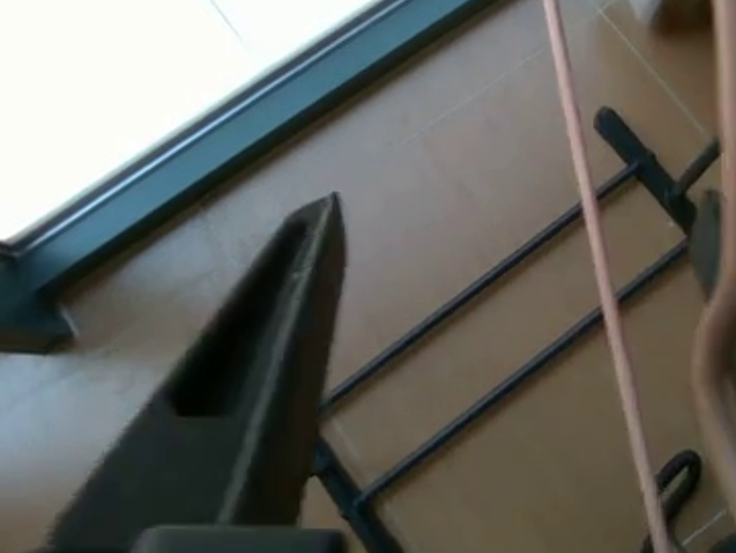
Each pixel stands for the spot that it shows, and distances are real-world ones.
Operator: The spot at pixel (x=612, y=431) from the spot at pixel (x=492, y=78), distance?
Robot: approximately 65.7 centimeters
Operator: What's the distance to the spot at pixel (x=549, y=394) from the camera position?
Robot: approximately 106.5 centimeters
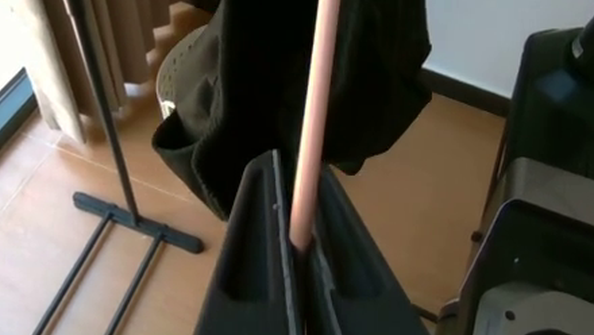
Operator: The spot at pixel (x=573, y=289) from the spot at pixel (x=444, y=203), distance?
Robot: approximately 106.9 centimeters
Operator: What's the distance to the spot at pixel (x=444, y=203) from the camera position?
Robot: approximately 143.8 centimeters
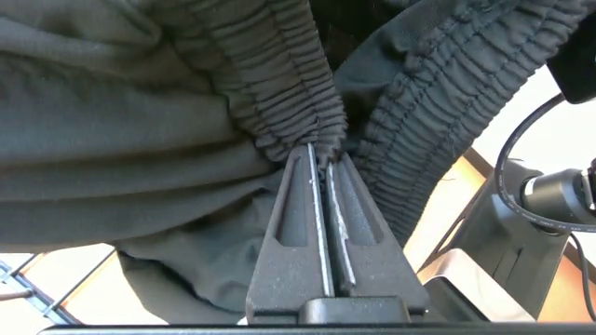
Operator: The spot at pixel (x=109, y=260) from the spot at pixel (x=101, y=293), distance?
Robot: approximately 10.6 centimeters
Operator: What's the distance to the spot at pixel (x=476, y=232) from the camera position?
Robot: approximately 43.3 centimeters
